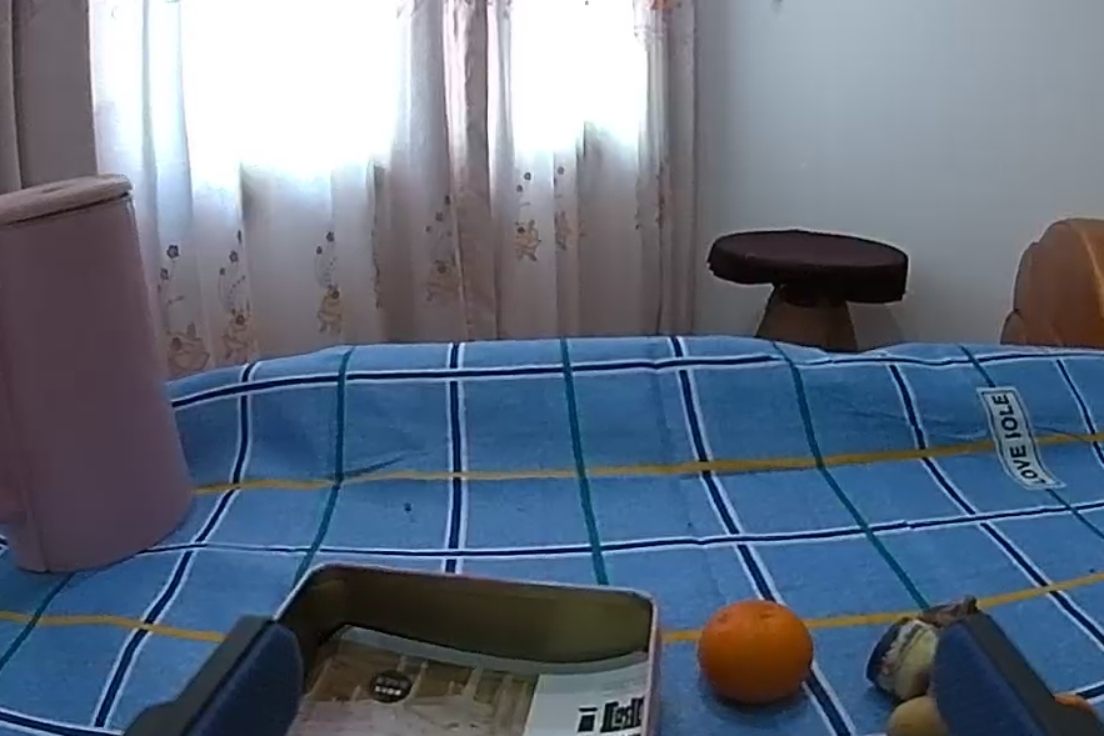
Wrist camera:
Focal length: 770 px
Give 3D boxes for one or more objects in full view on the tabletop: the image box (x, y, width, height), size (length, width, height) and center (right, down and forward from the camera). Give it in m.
orange fruit: [698, 600, 115, 105], [0.040, 0.035, 0.031], [0.081, 0.119, 0.287] m

